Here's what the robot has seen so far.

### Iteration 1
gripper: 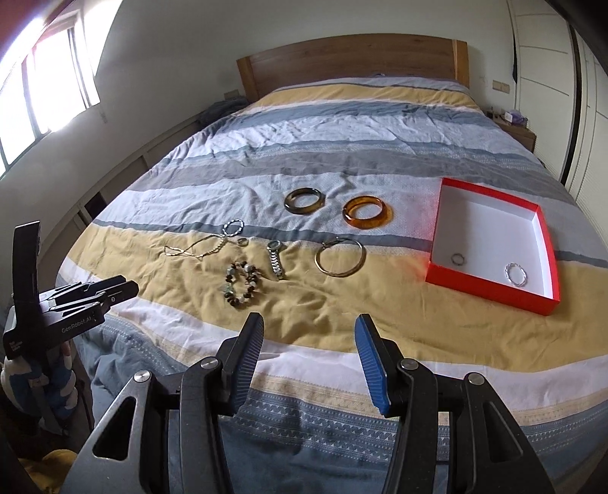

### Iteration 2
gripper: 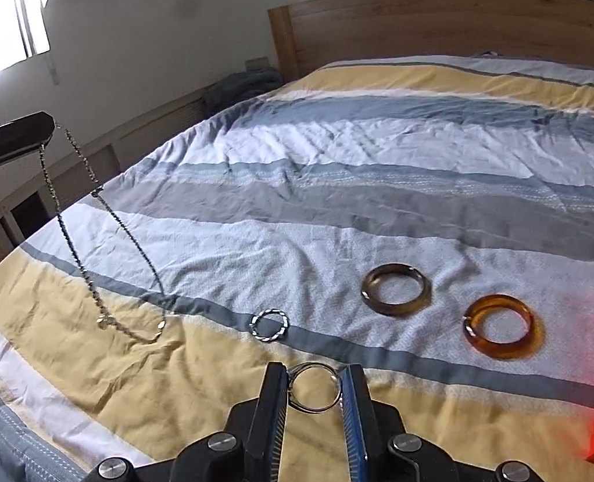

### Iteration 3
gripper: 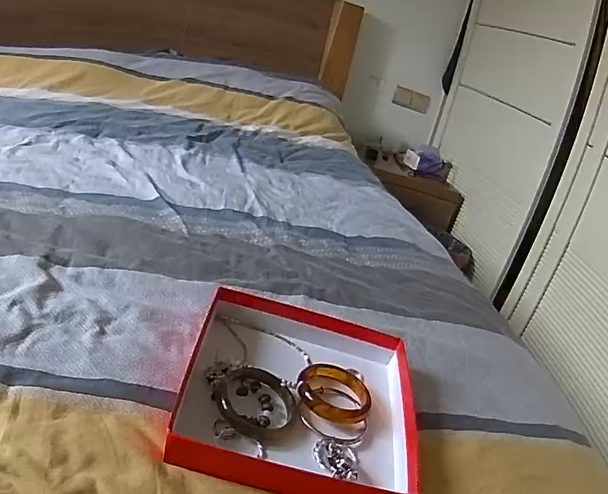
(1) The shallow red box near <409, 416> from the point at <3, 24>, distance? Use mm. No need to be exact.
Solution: 1977 millimetres.
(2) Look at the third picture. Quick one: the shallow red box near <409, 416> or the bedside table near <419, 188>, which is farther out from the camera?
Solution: The bedside table.
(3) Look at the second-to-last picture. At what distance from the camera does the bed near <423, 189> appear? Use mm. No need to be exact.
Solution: 567 millimetres.
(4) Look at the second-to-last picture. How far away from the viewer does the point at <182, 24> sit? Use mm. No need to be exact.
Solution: 1731 millimetres.
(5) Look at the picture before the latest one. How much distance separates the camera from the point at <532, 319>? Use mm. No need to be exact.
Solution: 286 millimetres.
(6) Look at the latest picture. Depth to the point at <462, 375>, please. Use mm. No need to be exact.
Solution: 575 millimetres.
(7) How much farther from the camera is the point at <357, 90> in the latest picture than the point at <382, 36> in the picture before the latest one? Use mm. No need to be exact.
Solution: 521 millimetres.
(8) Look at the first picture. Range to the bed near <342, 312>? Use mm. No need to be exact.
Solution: 267 millimetres.
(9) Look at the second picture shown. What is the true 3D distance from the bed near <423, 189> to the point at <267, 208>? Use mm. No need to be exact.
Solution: 265 millimetres.
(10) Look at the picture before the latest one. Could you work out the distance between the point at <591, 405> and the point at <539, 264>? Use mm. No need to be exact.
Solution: 192 millimetres.
